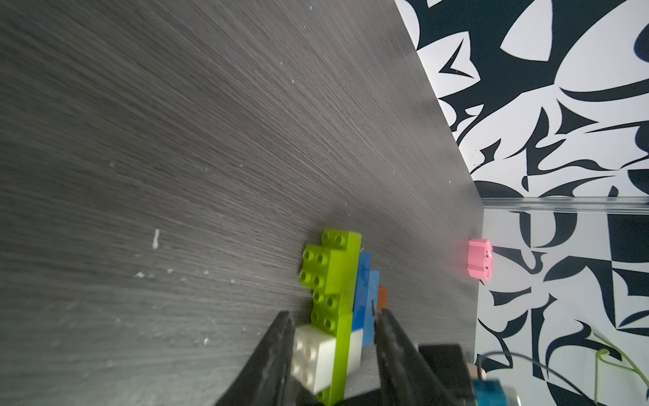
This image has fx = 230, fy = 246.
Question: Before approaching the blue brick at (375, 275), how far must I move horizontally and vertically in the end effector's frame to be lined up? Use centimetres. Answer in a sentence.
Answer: Move the gripper 4.5 cm right and 8.1 cm down.

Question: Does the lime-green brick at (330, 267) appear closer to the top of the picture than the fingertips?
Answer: Yes.

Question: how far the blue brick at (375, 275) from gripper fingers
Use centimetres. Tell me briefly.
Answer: 14.1 cm from the fingertips.

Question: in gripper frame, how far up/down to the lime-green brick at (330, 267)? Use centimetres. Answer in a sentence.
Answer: Move the gripper 4.1 cm down.

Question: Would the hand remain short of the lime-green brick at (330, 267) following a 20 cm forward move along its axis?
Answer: no

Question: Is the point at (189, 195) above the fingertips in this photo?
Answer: Yes.

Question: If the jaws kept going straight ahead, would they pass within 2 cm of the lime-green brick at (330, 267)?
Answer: no

